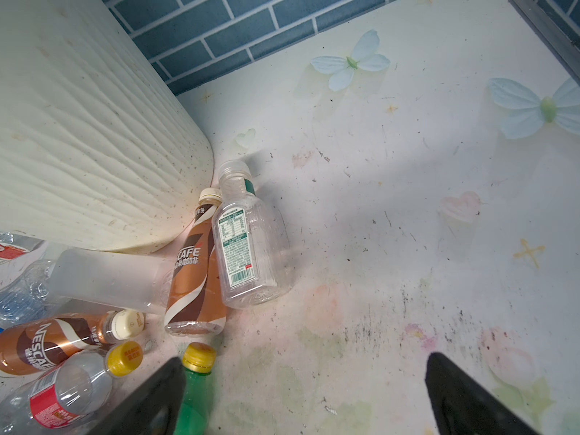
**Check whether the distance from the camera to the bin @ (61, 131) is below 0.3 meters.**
yep

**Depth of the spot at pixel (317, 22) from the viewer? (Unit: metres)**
0.442

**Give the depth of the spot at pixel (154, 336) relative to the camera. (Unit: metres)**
0.308

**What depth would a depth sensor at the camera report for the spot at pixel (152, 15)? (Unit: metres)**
0.405

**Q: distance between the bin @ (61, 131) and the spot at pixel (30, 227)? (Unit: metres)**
0.104

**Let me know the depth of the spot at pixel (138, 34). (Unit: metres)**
0.425

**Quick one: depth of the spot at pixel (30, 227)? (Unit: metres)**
0.244

